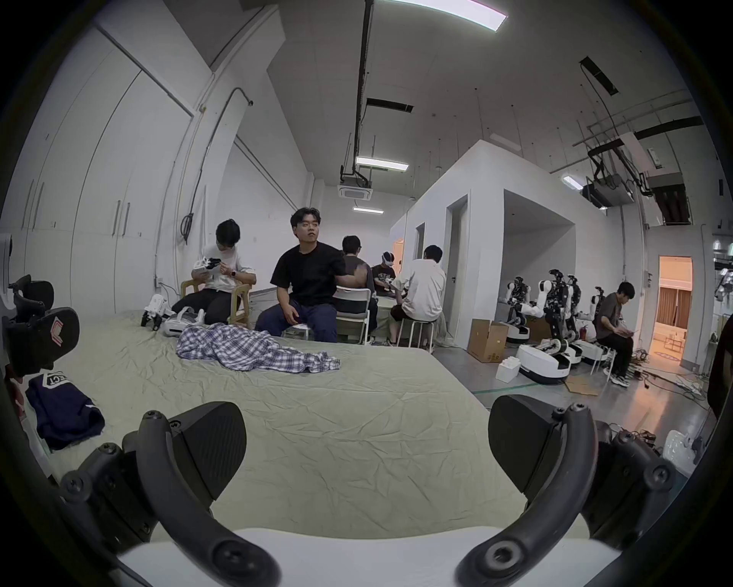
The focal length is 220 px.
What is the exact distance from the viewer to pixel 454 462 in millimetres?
356

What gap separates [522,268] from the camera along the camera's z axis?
13.522 ft

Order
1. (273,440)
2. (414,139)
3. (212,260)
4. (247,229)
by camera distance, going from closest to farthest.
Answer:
(273,440) → (212,260) → (247,229) → (414,139)

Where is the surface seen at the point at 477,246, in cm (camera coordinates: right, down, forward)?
(151.2, -64.6, 266.1)

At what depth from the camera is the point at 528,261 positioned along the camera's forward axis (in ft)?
12.96

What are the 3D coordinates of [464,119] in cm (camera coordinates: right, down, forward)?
(258.3, -464.0, 413.0)

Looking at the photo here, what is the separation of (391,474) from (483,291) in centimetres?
277.6

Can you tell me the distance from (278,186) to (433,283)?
593.7cm

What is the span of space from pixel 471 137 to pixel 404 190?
425.5cm

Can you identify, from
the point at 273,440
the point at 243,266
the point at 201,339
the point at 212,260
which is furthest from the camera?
the point at 243,266

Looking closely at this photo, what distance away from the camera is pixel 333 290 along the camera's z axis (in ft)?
5.23

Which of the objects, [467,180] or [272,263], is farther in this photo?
[272,263]

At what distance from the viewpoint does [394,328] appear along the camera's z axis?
2.55 m

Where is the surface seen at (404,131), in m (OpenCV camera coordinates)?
(1.124, -4.870, 5.268)

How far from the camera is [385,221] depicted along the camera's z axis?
8955mm

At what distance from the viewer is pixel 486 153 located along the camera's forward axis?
2.41 metres

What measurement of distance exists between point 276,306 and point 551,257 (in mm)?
4789

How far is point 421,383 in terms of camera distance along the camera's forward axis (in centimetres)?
75.8

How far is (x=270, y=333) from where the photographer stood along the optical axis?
1.32 metres

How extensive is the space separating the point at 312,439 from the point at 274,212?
680.1 cm

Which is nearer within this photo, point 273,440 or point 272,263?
point 273,440

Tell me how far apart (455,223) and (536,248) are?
2.02m
